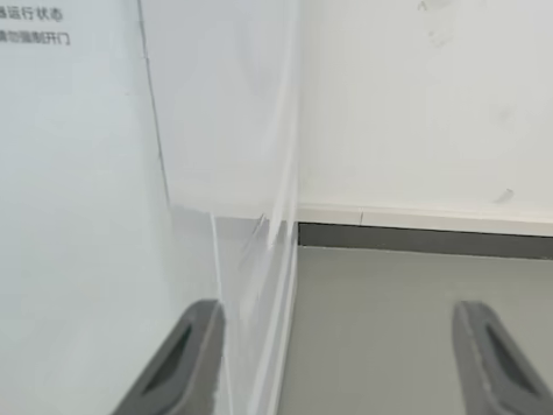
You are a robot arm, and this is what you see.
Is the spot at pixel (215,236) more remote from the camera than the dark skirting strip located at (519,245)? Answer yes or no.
no
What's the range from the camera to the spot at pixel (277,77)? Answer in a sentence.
It's 50.6 centimetres away.
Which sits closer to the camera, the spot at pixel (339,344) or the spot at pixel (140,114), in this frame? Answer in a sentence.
That's the spot at pixel (140,114).
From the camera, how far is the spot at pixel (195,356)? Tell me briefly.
Approximately 9.3 centimetres.
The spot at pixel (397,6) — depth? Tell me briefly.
75.1 centimetres from the camera.
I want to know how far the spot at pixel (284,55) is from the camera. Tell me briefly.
55.6 centimetres.
